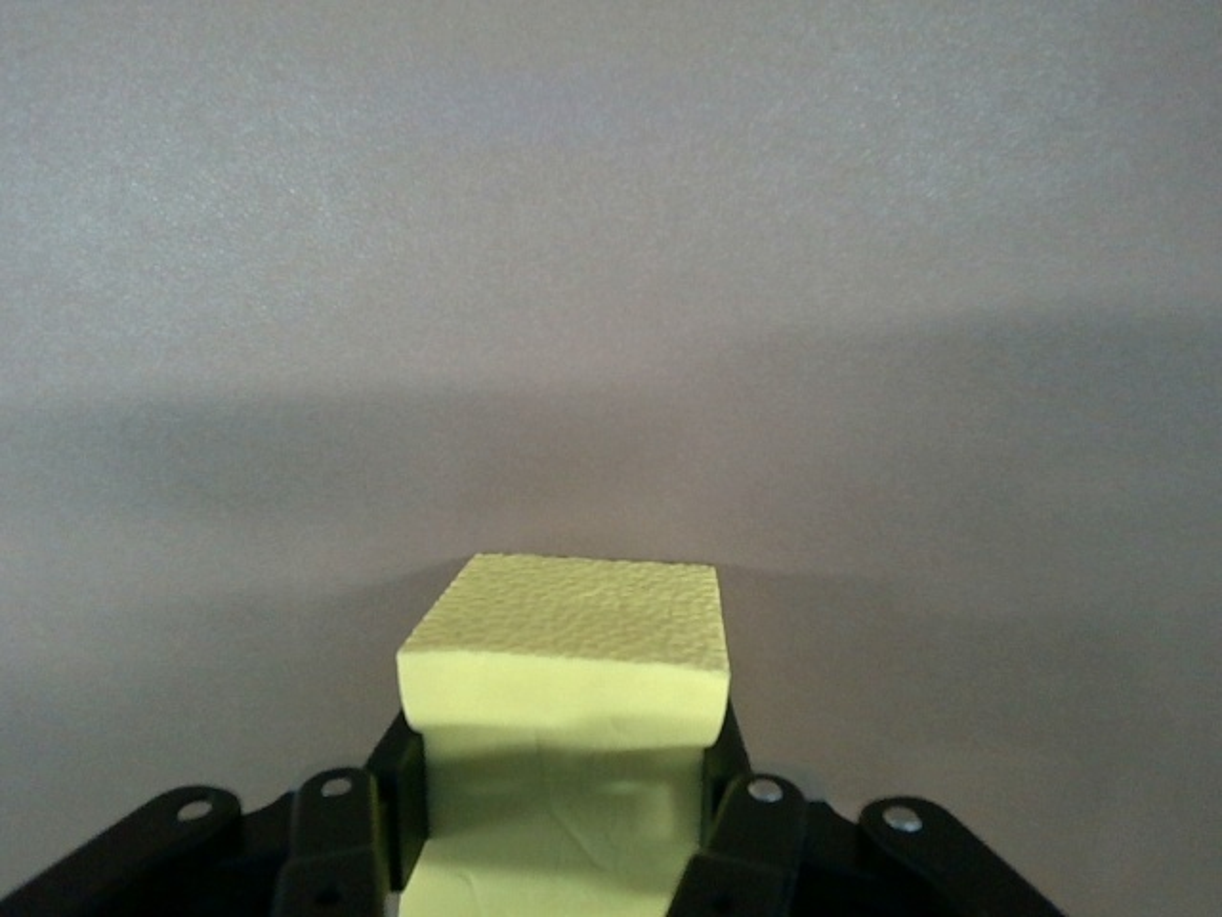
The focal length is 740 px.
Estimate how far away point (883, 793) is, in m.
0.193
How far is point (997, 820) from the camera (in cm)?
19.3
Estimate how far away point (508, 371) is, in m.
0.173
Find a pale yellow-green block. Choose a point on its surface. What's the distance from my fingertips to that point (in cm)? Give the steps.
Where the fingertips would meet: pixel (570, 746), depth: about 16.4 cm
Pale yellow-green block: pixel (566, 679), depth: about 12.7 cm
Ahead = object depth - fingertip depth = 12.7 - 16.4 = -3.7 cm
Right of the fingertips: about 0.2 cm
Down from the fingertips: about -2.6 cm
Total distance = sqrt(ahead^2 + right^2 + down^2) = sqrt((-3.7)^2 + 0.2^2 + (-2.6)^2) = 4.5 cm
